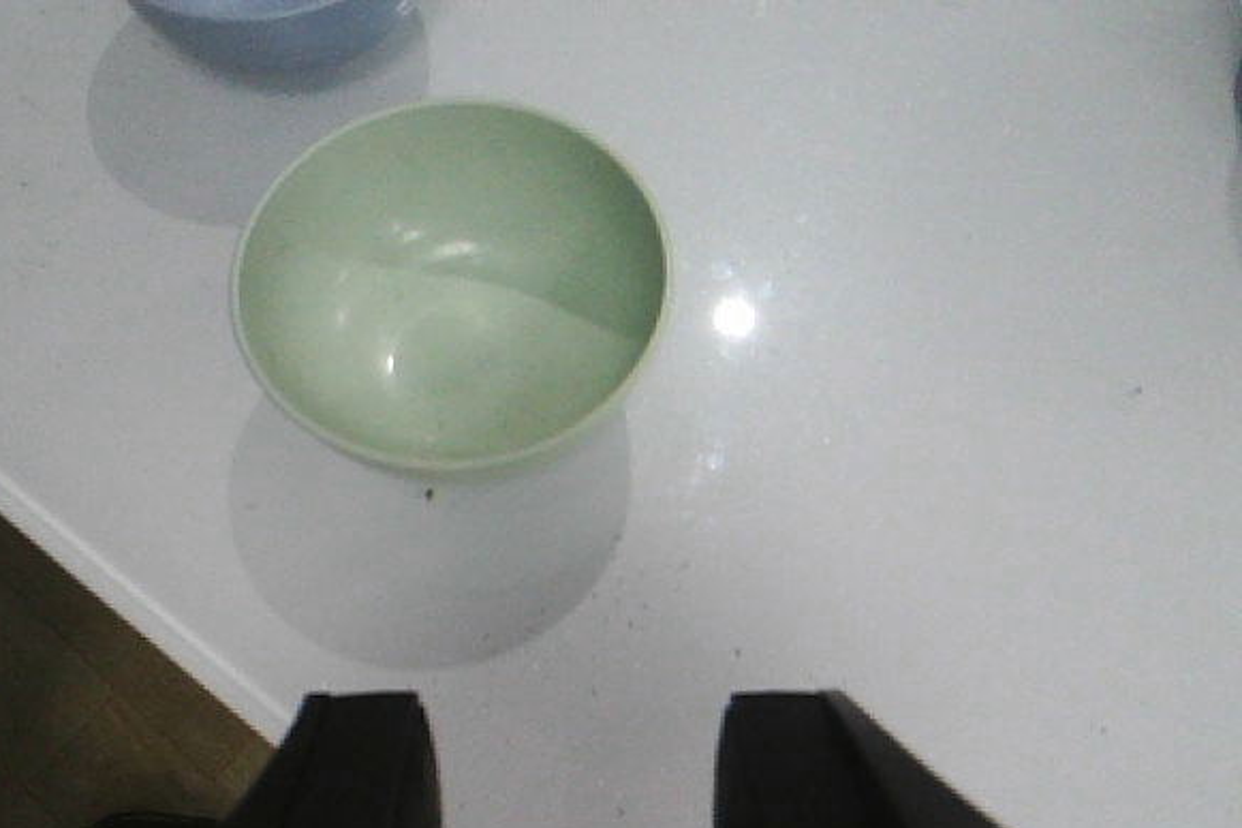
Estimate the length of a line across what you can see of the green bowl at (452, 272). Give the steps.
Actual size ≈ 12.9 cm
Edges: (234, 288), (663, 288)
Apparent size = 663 - 234 = 429 px
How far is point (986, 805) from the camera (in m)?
0.314
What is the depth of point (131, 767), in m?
1.090
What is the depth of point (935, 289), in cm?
38.3
